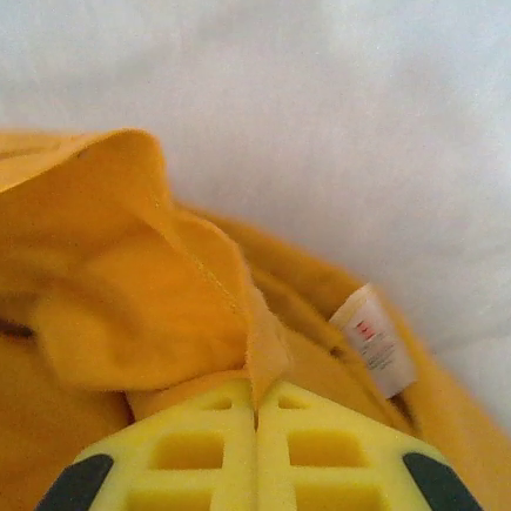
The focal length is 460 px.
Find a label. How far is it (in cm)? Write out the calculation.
Location: (374, 341)
Opposite edges: (360, 355), (395, 329)
Span in pixels = √((395 - 360)² + (355 - 329)²) = 44 px
Actual span ≈ 1.6 cm
Distance = focal length · actual span / span in pixels = 460 · 1.6 / 44 = 16.7 cm
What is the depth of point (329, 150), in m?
0.197
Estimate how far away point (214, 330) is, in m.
0.128
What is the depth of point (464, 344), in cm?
18.6
